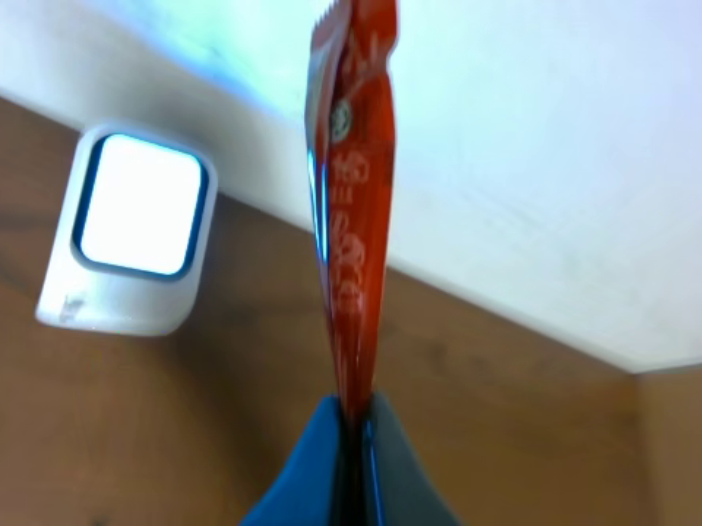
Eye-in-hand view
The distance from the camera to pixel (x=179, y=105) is 336 mm.
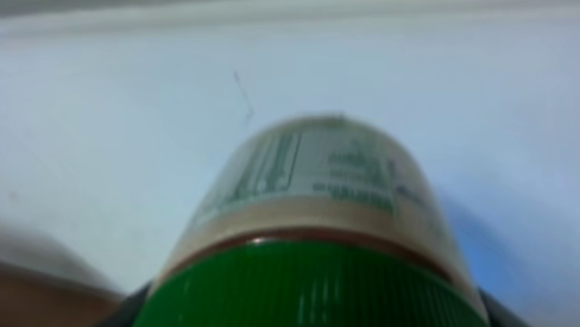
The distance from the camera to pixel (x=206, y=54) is 257 mm.
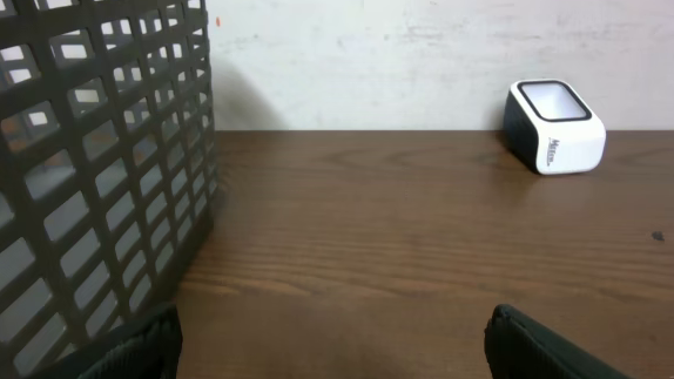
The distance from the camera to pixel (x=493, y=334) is 93 mm.
